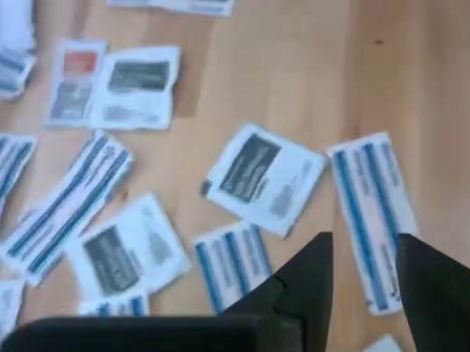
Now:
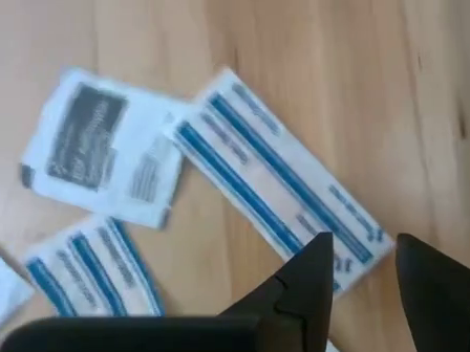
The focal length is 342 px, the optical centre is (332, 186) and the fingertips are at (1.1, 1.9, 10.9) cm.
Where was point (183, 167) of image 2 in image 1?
[308, 198]
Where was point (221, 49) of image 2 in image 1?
[348, 124]
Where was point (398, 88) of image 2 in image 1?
out of view
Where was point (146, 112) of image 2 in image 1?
[293, 157]
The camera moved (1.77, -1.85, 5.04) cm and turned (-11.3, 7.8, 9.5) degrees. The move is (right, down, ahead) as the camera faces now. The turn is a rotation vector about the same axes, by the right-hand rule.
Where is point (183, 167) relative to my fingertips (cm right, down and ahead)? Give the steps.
Match in image 1: (308, 198)
Lens distortion: small
Corrected for the turn = (308, 198) rotated by (11.3, -7.8, -9.5) degrees = (257, 138)
Shift in x = 257 - 183 = 74 px
Pixels from centre = 257 - 332 = -75 px
Depth = (focal length * move right - pixels from centre * move ahead) / shift = (342 * 1.77 - (-75) * 5.04) / 74 = (605.34 - (-378)) / 74 = 983.34 / 74 = 13.3 cm
Right of the camera = (x - centre x) * depth / focal length = (183 - 332) * 13.3 / 342 = -5.8 cm
Down from the camera = (y - centre y) * depth / focal length = (167 - 186) * 13.3 / 342 = -0.7 cm
Offset = (right, down, depth) - fingertips = (-5.8, -0.7, 13.3) - (1.1, 1.9, 10.9) = (-6.9, -2.6, 2.4) cm
Would closing now pinch that exact spot? no
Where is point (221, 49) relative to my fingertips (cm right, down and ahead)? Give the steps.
Match in image 1: (348, 124)
Lens distortion: small
Corrected for the turn = (348, 124) rotated by (11.3, -7.8, -9.5) degrees = (284, 53)
Shift in x = 284 - 221 = 63 px
Pixels from centre = 284 - 332 = -48 px
Depth = (focal length * move right - pixels from centre * move ahead) / shift = (342 * 1.77 - (-48) * 5.04) / 63 = (605.34 - (-241.92)) / 63 = 847.26 / 63 = 13.4 cm
Right of the camera = (x - centre x) * depth / focal length = (221 - 332) * 13.4 / 342 = -4.3 cm
Down from the camera = (y - centre y) * depth / focal length = (49 - 186) * 13.4 / 342 = -5.4 cm
Offset = (right, down, depth) - fingertips = (-4.3, -5.4, 13.4) - (1.1, 1.9, 10.9) = (-5.4, -7.3, 2.5) cm
Would closing now pinch that exact spot? no
